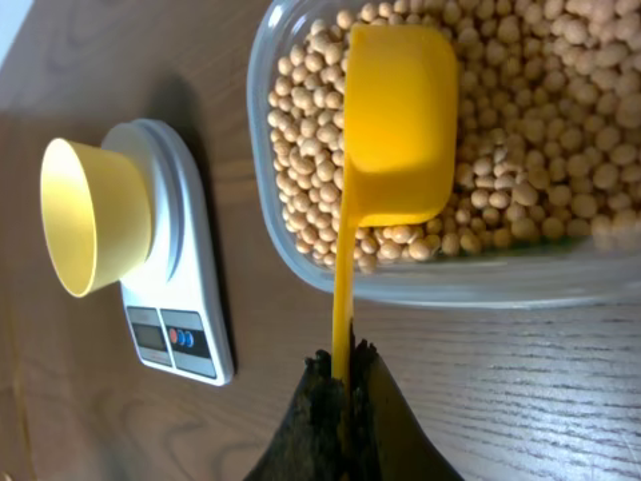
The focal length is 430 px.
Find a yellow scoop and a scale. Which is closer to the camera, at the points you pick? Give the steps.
Yellow scoop: at (403, 71), depth ≈ 11.9 cm
Scale: at (171, 299), depth ≈ 35.3 cm
Depths: 11.9 < 35.3
Closer: yellow scoop
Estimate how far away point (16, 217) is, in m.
0.778
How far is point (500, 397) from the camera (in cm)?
19.6
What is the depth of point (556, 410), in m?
0.181
